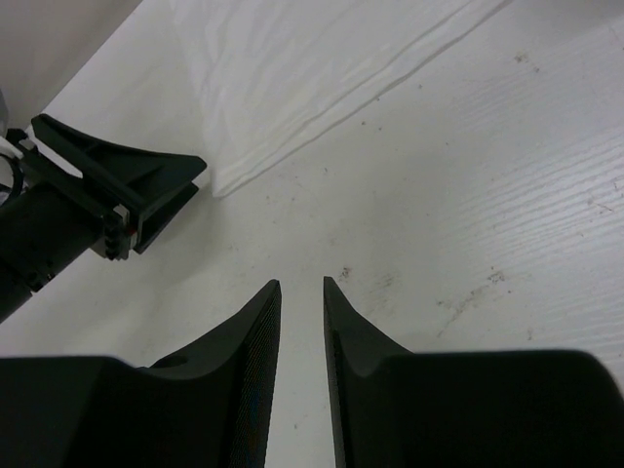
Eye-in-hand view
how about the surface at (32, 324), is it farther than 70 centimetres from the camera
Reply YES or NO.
NO
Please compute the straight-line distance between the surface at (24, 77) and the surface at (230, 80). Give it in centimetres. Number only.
43.1
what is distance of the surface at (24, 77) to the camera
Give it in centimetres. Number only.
58.1
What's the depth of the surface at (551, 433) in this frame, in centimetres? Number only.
2.9
